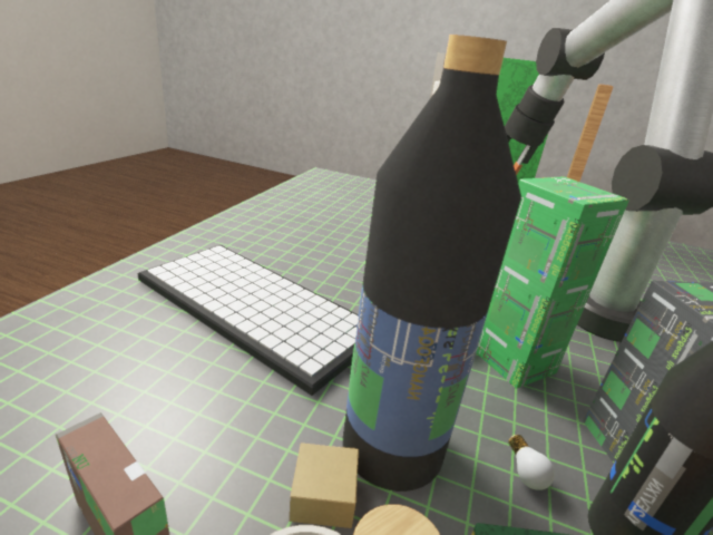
depth reading for the spot at pixel (501, 49) = 21.8 cm
range offset the spot at pixel (38, 482) behind the bottle at (431, 271) = 6.5 cm
sensor-to-block at (324, 486) distance = 29.6 cm
